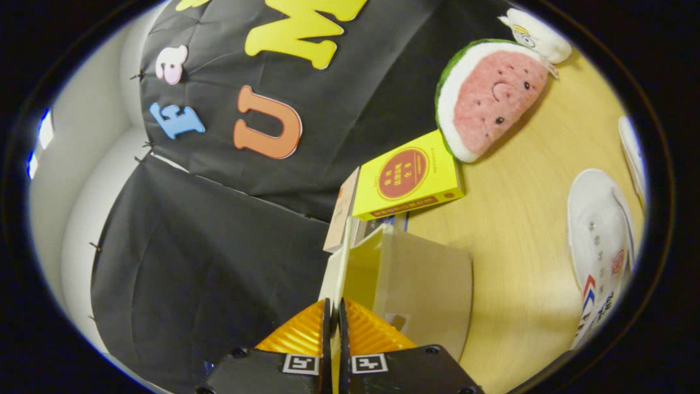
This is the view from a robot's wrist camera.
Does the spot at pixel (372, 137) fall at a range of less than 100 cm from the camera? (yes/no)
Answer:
yes
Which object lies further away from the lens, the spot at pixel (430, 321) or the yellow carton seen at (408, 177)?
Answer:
the yellow carton seen at (408, 177)
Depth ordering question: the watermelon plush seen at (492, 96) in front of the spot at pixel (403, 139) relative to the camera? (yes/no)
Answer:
yes
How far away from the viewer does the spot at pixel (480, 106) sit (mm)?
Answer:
243 mm
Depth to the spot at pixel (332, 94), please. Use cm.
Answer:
58.5 cm
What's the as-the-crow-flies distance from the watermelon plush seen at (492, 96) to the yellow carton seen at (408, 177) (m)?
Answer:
0.267 m
